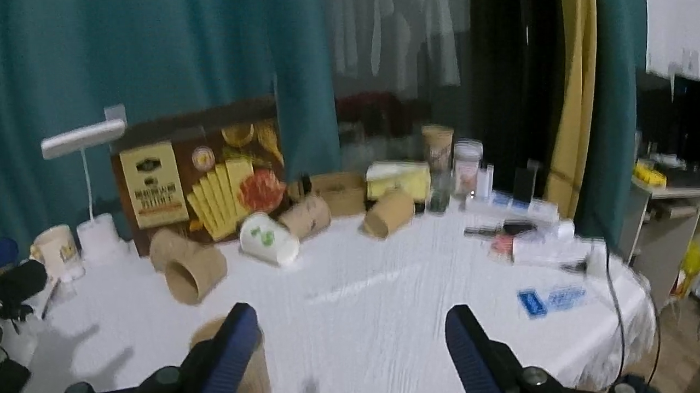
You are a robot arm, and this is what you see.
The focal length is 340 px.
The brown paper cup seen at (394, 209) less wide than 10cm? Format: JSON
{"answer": true}
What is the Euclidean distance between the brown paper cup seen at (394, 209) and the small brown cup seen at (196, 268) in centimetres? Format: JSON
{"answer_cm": 34.3}
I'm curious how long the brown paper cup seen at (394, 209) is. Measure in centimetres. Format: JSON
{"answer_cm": 10.1}
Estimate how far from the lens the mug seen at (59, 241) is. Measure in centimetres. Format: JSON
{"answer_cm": 50.2}
